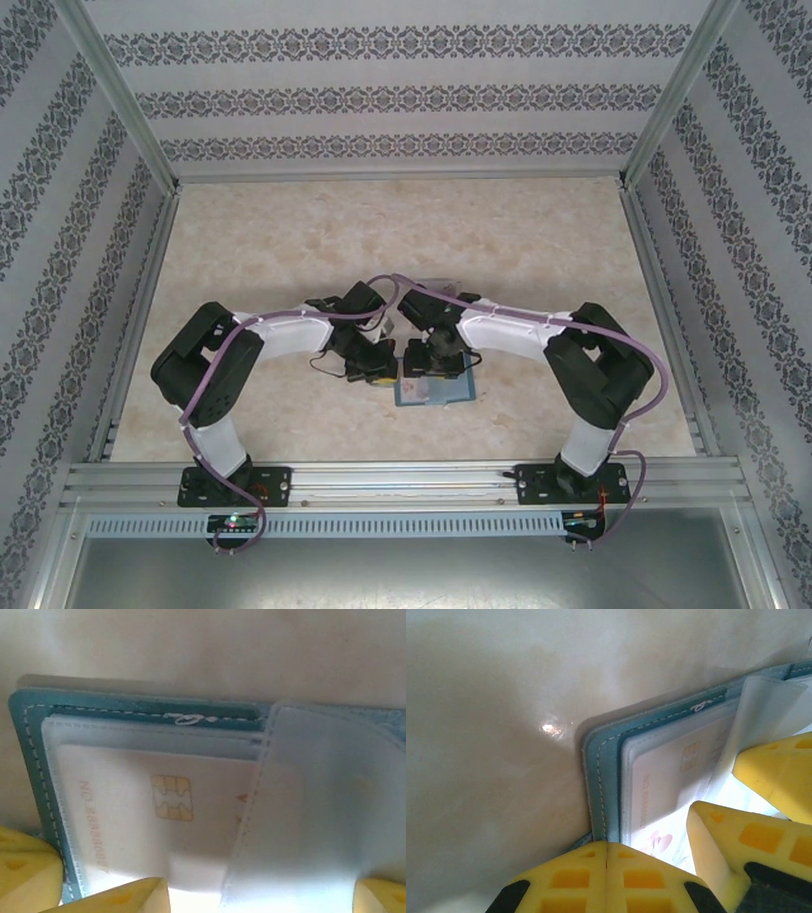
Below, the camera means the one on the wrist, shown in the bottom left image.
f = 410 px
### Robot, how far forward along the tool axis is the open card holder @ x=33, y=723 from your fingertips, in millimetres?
16 mm

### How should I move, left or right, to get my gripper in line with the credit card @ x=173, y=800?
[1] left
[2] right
[1] left

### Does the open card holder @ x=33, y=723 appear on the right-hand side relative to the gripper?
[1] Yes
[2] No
[2] No

